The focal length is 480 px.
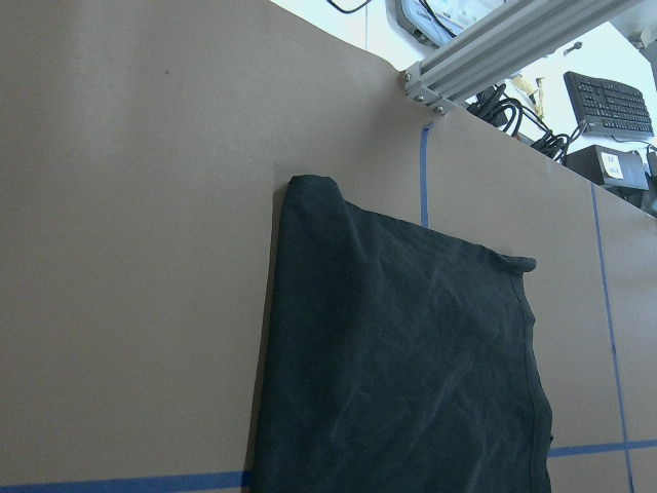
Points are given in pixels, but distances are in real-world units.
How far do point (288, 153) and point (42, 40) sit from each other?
0.627ft

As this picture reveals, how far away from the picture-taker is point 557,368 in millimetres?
592

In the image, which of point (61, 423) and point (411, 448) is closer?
point (61, 423)

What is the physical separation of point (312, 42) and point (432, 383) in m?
0.342

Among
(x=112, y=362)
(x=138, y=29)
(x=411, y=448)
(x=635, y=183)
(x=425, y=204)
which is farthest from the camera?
(x=635, y=183)

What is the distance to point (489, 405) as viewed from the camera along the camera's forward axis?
486 millimetres

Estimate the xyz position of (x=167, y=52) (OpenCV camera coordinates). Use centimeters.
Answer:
(-12.2, -14.9, 36.2)

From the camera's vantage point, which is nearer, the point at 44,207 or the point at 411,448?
the point at 44,207

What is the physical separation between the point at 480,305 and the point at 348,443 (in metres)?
0.218

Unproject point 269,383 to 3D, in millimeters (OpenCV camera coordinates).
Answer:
(-43, 97, 346)

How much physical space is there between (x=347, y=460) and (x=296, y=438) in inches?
2.14

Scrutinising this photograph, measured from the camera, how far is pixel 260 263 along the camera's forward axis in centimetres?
37.2

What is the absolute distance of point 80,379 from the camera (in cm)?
27.9

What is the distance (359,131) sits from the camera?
0.472 metres

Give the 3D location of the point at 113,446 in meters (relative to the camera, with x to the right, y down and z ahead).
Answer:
(-0.127, 0.117, 0.282)

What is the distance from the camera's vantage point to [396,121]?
19.99 inches

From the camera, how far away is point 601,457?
60.9 cm

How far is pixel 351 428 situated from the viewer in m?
0.379

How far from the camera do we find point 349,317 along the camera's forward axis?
39.0cm

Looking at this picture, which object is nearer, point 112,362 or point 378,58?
point 112,362

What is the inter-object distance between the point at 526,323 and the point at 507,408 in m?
0.103

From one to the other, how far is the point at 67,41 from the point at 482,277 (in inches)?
17.24

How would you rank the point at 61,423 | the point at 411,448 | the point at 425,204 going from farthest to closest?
1. the point at 425,204
2. the point at 411,448
3. the point at 61,423
